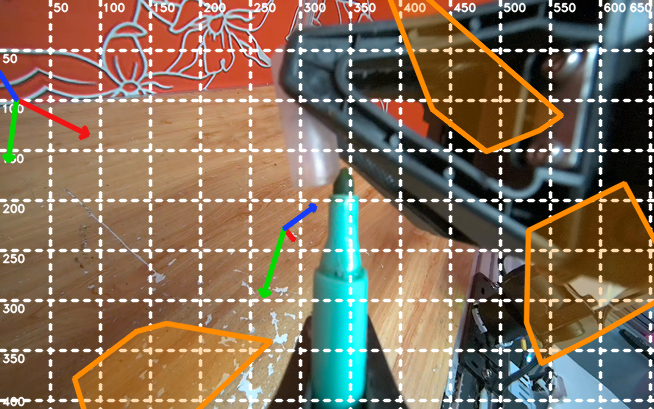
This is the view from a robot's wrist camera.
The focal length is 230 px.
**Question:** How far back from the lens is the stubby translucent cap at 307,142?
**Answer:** It's roughly 64mm from the lens.

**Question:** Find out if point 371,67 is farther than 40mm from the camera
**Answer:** yes

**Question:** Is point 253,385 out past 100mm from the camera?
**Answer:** yes

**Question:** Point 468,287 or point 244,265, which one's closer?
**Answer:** Point 244,265 is nearer the lens.

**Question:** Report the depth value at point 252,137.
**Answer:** The camera is 506mm from point 252,137.

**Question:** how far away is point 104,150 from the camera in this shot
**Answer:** 355mm or so.

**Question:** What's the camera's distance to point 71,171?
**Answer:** Close to 314mm.

